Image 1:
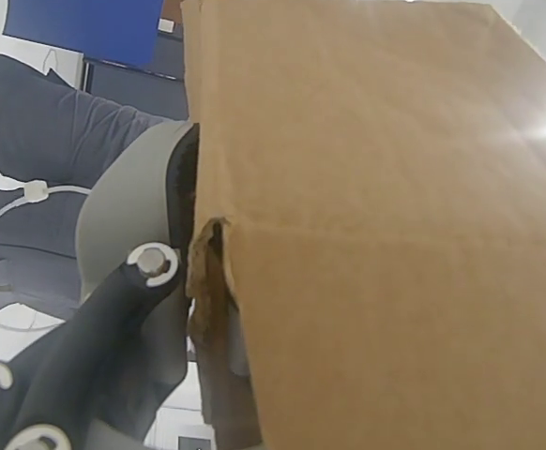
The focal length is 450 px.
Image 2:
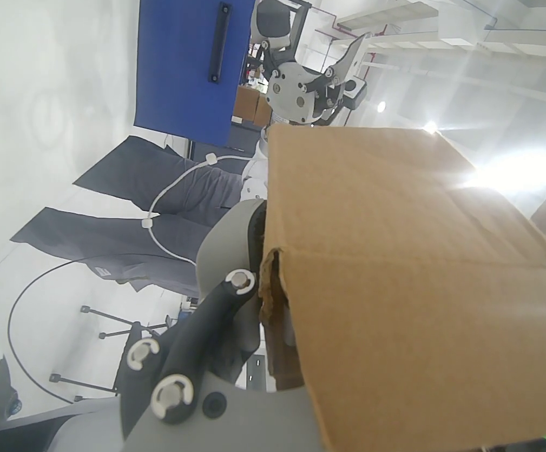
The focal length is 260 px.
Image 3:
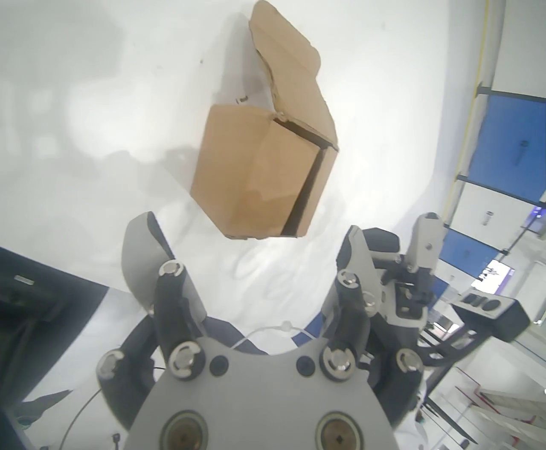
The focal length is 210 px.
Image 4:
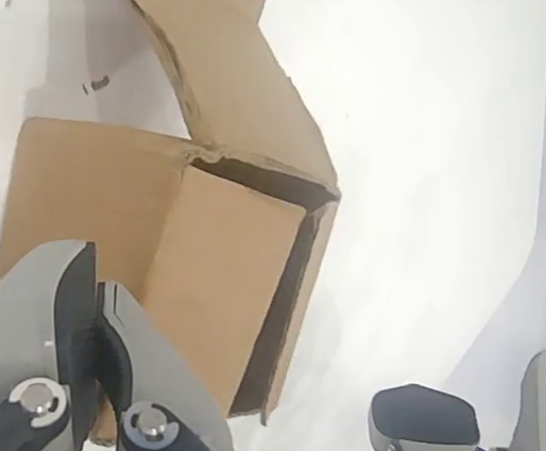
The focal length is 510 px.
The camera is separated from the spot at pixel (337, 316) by 391 millimeters.
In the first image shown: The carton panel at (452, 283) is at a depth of 75 millimeters.
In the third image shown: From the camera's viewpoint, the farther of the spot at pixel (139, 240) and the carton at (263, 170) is the carton at (263, 170).
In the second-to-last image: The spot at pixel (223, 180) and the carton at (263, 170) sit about 33 millimeters from each other.
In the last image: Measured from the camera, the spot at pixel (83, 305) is 113 millimeters away.
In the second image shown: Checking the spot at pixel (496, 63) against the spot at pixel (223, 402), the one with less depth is the spot at pixel (223, 402).
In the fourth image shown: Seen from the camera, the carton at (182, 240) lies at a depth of 134 millimeters.
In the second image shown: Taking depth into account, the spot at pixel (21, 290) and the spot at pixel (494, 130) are 6529 millimeters apart.
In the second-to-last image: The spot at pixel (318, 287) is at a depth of 467 millimeters.
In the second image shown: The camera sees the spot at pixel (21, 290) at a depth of 1197 millimeters.
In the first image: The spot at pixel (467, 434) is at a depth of 64 millimeters.
